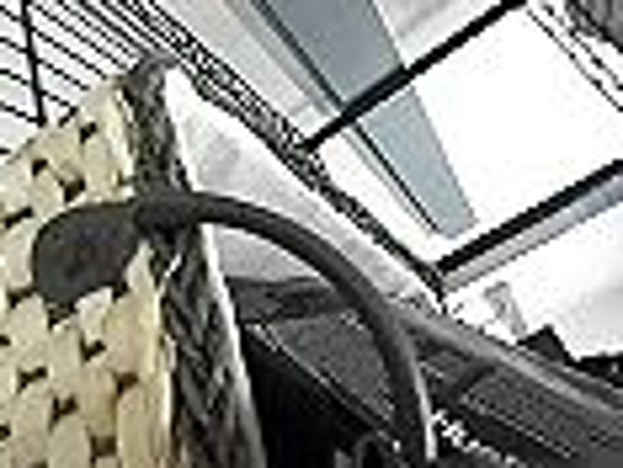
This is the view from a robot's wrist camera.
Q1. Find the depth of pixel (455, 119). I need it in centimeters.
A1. Approximately 106.1 centimeters

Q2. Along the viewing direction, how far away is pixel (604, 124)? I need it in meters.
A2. Approximately 1.324 meters

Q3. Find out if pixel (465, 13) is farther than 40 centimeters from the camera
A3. Yep

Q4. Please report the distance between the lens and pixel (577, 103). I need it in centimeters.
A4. Approximately 118.5 centimeters

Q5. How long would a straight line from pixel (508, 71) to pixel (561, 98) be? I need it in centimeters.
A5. Approximately 24.6 centimeters

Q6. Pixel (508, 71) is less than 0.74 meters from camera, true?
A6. Nope

